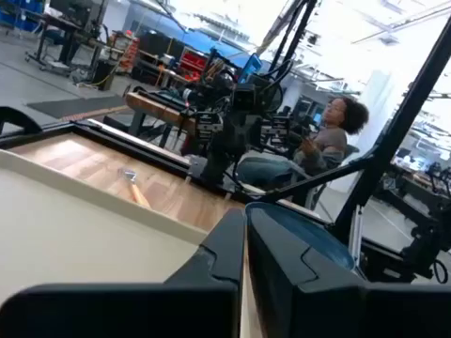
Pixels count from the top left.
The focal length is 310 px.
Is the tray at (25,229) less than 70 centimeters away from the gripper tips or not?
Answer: Yes.
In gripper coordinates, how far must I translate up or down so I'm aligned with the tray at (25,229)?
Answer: Down 13.9 centimeters.
